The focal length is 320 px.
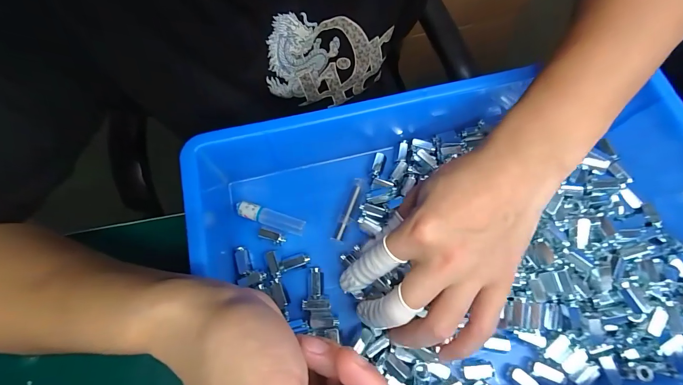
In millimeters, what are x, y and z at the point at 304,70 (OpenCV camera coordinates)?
(-35, -116, 306)

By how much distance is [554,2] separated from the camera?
1422 millimetres

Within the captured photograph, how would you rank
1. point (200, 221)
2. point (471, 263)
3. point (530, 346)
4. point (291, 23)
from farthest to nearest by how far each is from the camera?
point (291, 23) → point (530, 346) → point (200, 221) → point (471, 263)

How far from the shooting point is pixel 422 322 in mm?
192

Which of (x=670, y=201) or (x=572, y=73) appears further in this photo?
(x=670, y=201)

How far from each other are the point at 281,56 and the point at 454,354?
26.3 cm

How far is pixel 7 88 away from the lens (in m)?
0.184

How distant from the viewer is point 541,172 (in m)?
0.190

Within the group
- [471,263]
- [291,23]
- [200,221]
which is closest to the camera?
[471,263]

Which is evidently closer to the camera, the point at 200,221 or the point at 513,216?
the point at 513,216

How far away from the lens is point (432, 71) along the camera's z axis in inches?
29.08

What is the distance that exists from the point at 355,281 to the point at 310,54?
205 mm

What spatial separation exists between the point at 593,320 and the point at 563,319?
1.8 centimetres

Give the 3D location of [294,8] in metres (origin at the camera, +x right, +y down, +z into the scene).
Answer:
(-0.037, -0.146, 0.255)

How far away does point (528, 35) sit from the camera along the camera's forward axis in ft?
4.960

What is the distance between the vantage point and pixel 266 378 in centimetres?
11.1

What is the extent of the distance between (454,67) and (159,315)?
51.5 cm

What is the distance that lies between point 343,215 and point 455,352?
0.126 metres

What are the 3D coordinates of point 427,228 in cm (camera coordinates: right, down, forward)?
(5.0, 2.1, 18.5)

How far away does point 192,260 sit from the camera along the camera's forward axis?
204 mm

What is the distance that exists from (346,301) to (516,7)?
179.1 cm

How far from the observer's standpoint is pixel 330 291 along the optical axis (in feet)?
0.810

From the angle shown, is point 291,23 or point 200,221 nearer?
point 200,221
